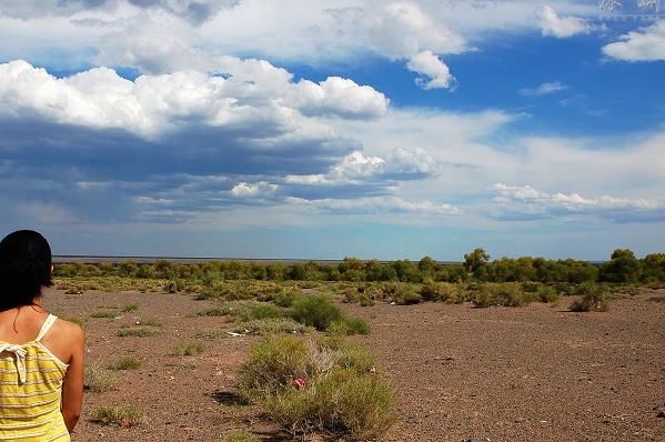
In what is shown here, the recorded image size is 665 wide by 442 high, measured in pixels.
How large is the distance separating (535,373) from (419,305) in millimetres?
18100

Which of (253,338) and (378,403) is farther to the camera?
(253,338)

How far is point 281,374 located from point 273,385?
0.30 m

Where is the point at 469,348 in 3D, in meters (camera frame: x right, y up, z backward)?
(3.71, -3.48, -17.75)

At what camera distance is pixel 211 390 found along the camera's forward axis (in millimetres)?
11749

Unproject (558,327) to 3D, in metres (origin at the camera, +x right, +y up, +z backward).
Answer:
(7.87, -3.70, -22.81)

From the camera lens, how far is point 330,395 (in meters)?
8.79

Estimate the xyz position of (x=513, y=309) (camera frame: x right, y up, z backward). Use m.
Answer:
(8.25, -4.05, -29.87)

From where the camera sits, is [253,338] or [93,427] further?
[253,338]

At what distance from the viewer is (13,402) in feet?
9.05

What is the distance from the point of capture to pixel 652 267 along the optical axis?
189 feet

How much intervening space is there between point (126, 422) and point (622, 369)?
34.7 ft

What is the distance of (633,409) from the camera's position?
10.3 meters

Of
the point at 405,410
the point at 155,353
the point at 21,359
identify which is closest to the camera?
the point at 21,359

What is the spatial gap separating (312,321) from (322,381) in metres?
12.5

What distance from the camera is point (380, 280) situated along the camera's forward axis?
5861 cm

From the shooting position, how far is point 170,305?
30.4 metres

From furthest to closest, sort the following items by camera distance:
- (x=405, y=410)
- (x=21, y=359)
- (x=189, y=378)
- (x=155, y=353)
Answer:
(x=155, y=353)
(x=189, y=378)
(x=405, y=410)
(x=21, y=359)

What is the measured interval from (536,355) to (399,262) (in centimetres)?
4640

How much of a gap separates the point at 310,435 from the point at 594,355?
10362 mm

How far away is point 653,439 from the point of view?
28.1 feet

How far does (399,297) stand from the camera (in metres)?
35.7

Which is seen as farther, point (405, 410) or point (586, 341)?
point (586, 341)
